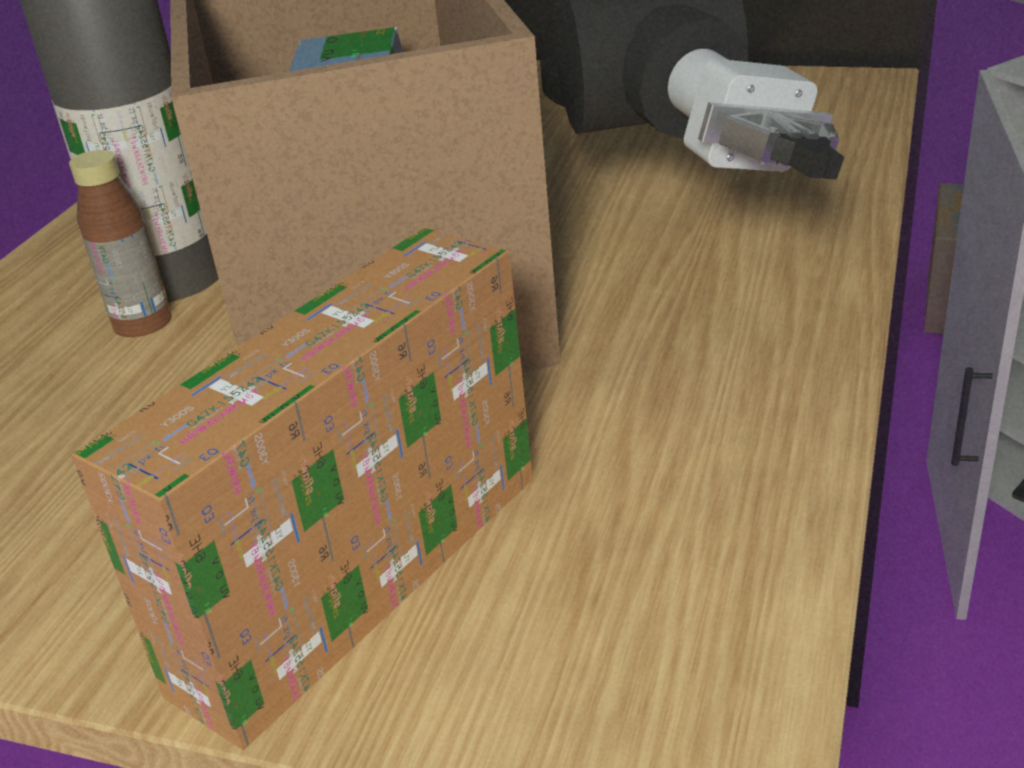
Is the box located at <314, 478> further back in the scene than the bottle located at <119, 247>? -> Nope.
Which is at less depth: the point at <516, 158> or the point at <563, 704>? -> The point at <563, 704>.
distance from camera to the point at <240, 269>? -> 69.7cm.
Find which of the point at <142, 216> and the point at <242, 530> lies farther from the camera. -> The point at <142, 216>.
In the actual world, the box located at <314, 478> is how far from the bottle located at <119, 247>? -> 37.2cm.
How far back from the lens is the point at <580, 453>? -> 70.8cm.
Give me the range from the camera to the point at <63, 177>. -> 356.7cm.
